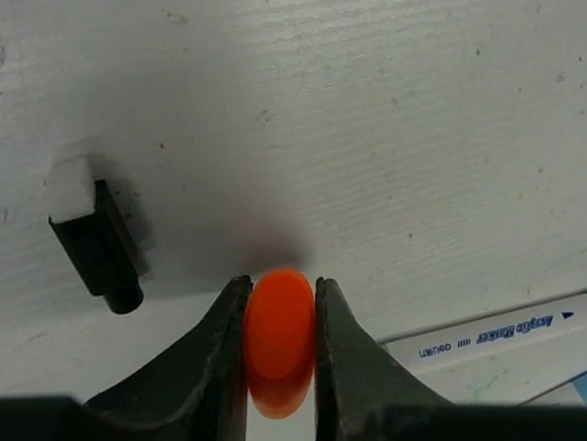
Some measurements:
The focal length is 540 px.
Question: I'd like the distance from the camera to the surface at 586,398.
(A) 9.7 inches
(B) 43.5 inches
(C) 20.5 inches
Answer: A

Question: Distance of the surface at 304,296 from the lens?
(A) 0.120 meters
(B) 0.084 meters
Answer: A

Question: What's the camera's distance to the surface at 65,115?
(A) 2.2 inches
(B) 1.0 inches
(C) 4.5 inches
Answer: C

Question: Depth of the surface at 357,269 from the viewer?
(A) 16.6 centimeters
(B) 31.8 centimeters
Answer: A

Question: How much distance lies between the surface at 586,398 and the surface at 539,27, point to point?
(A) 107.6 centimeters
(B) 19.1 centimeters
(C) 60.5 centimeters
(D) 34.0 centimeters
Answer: B

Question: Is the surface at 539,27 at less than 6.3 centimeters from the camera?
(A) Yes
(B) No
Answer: B

